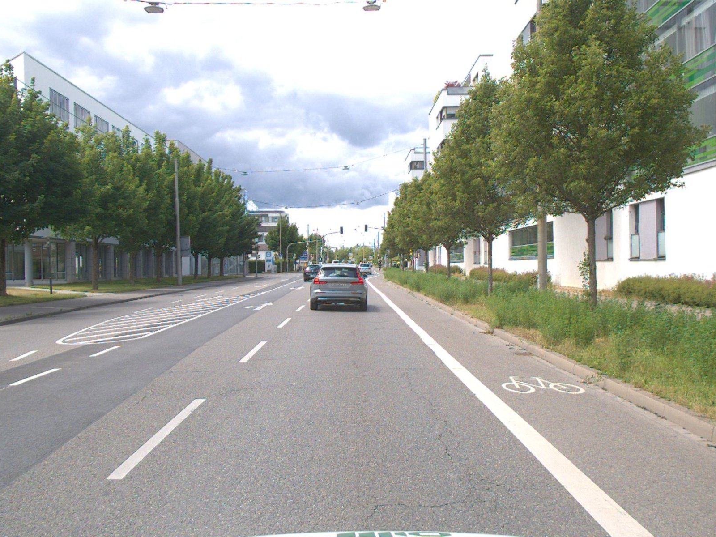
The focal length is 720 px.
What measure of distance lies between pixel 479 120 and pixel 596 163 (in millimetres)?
11819

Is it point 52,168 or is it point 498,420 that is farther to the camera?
point 52,168

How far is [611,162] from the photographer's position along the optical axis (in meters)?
13.7

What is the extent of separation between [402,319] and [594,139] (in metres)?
7.05

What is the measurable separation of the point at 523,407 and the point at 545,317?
5.29m

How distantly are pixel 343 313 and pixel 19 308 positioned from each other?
14109mm

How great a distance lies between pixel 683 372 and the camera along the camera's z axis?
884 centimetres

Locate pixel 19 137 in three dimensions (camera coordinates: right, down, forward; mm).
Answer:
(-14670, -5410, 31192)

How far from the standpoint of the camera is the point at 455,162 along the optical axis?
25.2 metres

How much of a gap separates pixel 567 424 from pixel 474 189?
61.9 feet

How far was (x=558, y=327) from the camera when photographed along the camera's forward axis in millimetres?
12563

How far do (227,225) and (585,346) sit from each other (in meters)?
66.8

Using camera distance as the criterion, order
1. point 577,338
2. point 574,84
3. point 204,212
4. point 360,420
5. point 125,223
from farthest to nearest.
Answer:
point 204,212
point 125,223
point 574,84
point 577,338
point 360,420

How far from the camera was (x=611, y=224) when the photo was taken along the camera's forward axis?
33512 mm

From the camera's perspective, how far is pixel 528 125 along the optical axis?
14.2 m

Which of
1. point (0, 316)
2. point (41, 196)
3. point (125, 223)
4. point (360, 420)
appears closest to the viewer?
point (360, 420)

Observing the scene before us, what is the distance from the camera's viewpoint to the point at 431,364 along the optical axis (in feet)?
35.5

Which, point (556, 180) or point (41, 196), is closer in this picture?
point (556, 180)

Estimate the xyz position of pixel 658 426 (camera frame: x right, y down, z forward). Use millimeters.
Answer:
(2837, 1421, 6823)

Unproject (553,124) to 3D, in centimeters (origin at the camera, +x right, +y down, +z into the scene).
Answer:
(389, -272, 1433)

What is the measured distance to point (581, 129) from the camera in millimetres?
14227

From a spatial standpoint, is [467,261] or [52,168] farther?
[467,261]

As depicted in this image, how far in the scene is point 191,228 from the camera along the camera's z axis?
60.9 metres
